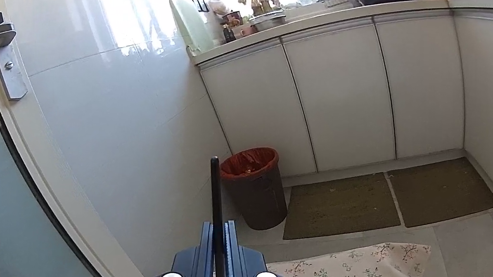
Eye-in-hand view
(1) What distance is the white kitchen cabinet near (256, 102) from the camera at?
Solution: About 110.7 centimetres.
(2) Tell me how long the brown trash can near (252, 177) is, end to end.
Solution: About 37.0 centimetres.
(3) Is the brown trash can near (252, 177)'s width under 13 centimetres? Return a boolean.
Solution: False
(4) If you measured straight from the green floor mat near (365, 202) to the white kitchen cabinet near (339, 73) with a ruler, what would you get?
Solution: About 56.3 centimetres.
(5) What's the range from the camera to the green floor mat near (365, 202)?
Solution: About 97.4 centimetres.
